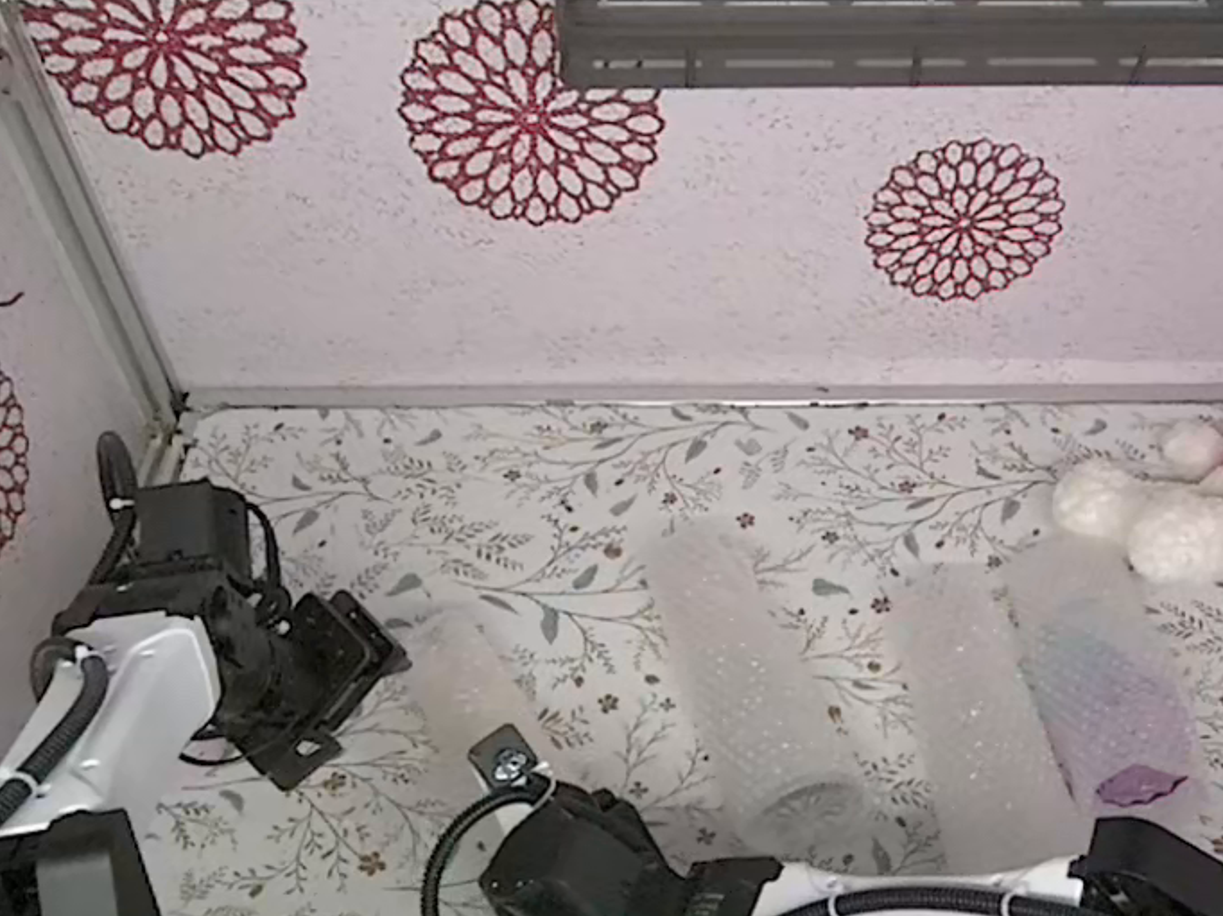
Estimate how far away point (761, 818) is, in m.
0.897
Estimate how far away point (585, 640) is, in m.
1.069
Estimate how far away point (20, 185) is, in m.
1.049
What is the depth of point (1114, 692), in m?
0.929
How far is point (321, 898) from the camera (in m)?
0.932
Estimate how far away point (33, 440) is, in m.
1.065
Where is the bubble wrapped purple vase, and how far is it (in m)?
(1110, 691), 0.930 m
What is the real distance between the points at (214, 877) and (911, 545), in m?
0.598
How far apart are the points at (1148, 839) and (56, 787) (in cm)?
42.5
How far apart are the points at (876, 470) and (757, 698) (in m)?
0.319
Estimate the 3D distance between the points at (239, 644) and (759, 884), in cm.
29.1
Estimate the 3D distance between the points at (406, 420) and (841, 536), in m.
0.416
